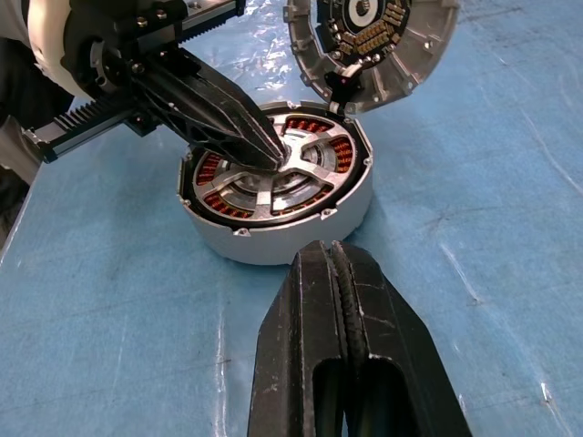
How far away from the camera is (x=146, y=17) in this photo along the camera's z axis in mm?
144

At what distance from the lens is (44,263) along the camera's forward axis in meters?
0.196

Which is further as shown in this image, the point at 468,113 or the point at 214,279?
the point at 468,113

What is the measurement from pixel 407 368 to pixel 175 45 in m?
0.159

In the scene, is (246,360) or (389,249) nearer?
(246,360)

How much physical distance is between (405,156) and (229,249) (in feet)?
0.388

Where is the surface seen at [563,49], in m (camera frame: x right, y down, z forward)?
(0.197, -0.122, 0.252)

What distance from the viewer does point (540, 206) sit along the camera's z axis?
0.563 feet

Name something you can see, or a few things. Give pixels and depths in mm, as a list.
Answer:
- motor housing (282,233): 142 mm
- spoked rotor (273,181): 156 mm

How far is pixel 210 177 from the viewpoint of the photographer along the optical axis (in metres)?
0.167

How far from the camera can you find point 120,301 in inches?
6.78

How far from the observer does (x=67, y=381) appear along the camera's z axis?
0.498 ft

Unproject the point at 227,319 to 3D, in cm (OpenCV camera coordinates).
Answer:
(-2.6, 4.4, 15.9)

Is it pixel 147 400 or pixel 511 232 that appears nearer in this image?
pixel 147 400

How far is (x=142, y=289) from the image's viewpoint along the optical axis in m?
0.175

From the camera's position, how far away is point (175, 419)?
136 millimetres

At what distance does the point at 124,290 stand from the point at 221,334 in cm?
5.8

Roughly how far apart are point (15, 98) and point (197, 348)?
98.6 cm
